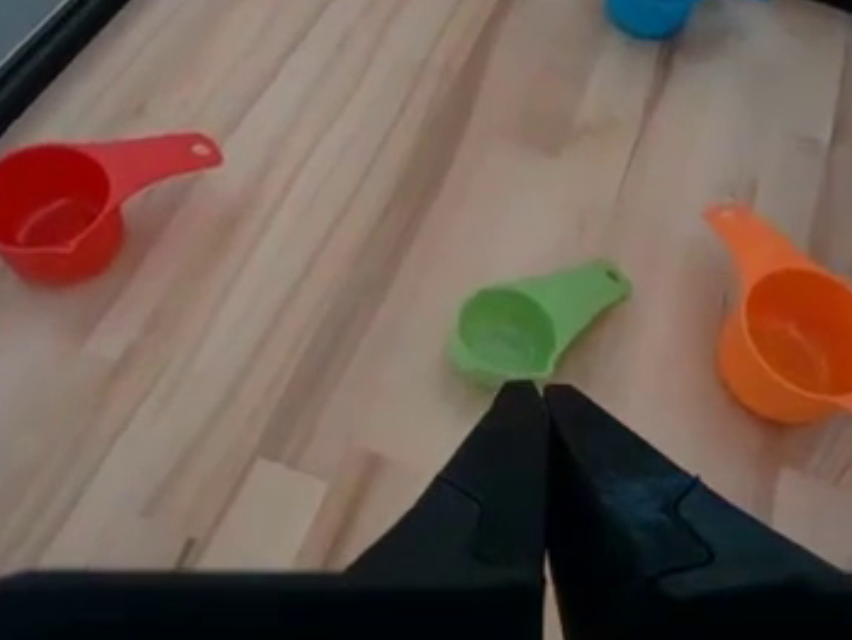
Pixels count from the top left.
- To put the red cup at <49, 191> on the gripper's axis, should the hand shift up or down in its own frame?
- Move down.
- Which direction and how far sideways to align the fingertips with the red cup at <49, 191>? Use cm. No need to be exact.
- It's 26cm left.
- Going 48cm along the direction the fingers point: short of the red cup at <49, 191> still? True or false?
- False.
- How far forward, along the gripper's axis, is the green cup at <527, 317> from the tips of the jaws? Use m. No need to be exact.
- 0.33m or so.
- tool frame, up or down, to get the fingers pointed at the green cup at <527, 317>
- The gripper should go down.
